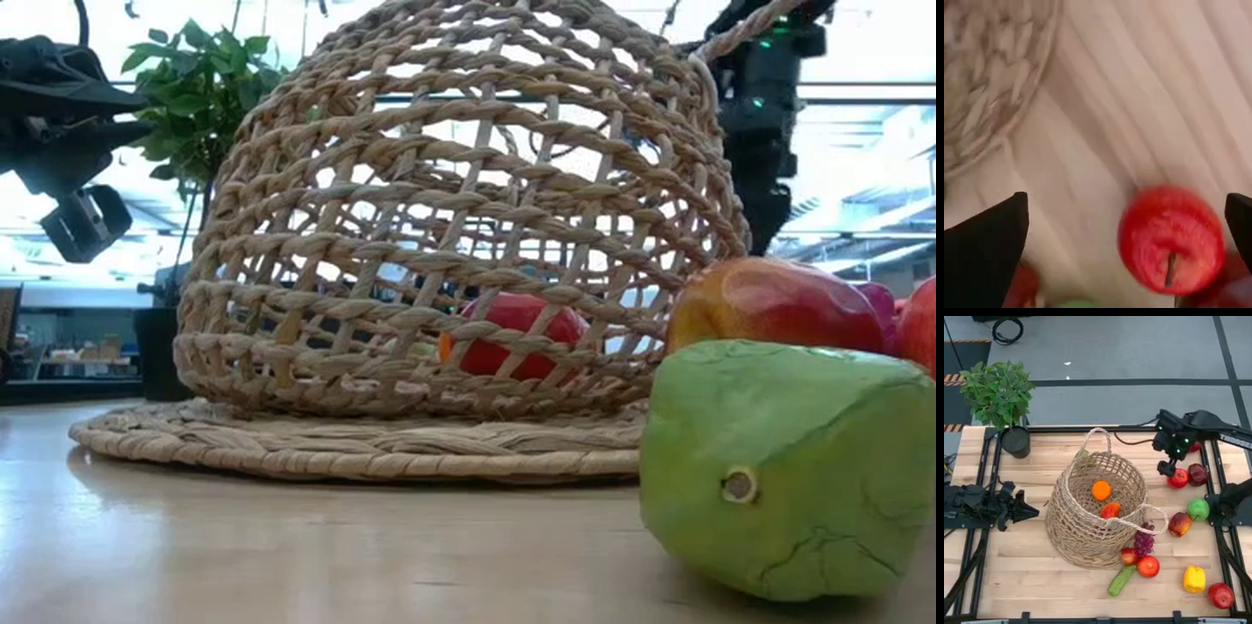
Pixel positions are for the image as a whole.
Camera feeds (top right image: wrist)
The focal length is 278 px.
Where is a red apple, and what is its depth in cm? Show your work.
Location: (1171, 240)
Edge pixels: (1119, 246), (1222, 234)
Apparent size = sqrt((1222 - 1119)**2 + (246 - 234)**2) = 104 px
True size ~ 7.3 cm
Distance from the camera = focal length * true size / apparent size = 278 * 7.3 / 104 = 19.5 cm
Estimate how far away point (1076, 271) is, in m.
0.277
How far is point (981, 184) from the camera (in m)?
0.269
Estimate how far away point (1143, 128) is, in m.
0.238
